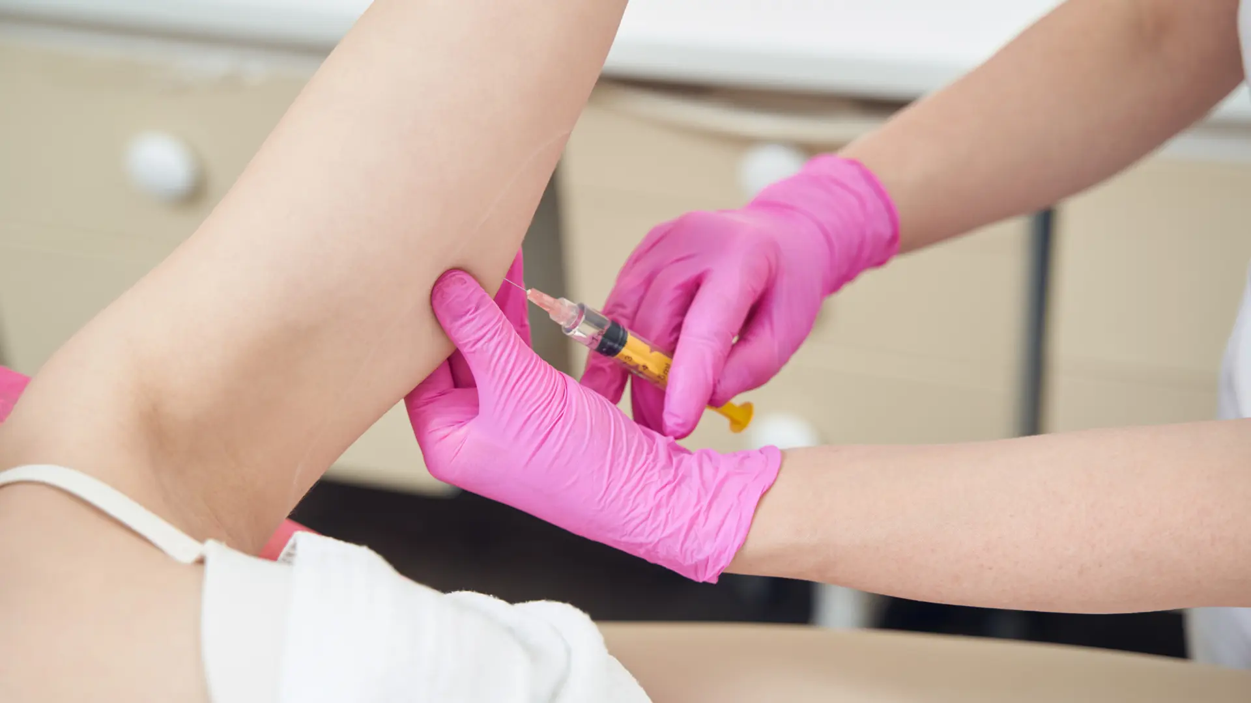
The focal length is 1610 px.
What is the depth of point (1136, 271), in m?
0.97
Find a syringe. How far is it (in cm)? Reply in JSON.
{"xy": [622, 347], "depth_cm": 68.5}
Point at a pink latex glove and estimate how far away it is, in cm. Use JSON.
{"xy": [576, 448], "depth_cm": 63.8}
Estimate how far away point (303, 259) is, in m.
0.60
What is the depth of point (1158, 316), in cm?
99.0
